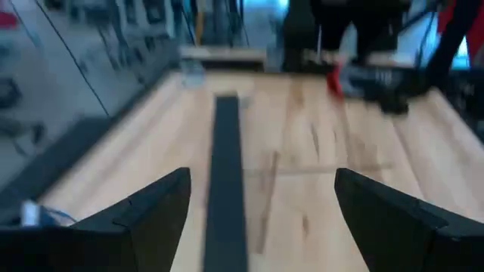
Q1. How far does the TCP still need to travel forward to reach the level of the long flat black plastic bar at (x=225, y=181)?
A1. 21.4 cm

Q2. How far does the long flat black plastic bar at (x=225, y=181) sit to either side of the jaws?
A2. Left 3.7 cm

